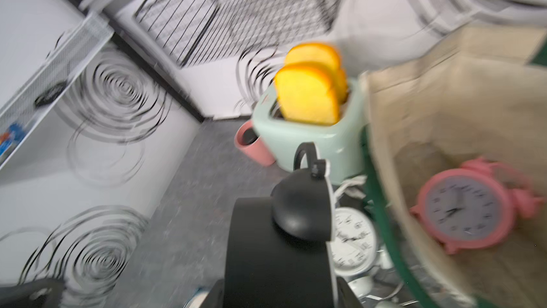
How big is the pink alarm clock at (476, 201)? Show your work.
Physical span ≈ 14.6 cm
Opposite edges: (433, 236), (515, 170)
Span in the image = √((515 - 433)² + (236 - 170)²) = 105 px
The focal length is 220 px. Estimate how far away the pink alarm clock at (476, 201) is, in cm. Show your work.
Distance = focal length × physical span / span in the image = 220 × 14.6 / 105 = 30.6 cm
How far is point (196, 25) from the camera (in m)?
0.547
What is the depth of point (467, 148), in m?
0.358
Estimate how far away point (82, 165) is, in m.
0.609
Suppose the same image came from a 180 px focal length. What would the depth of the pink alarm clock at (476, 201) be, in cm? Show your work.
Distance = focal length × physical span / span in the image = 180 × 14.6 / 105 = 25.0 cm
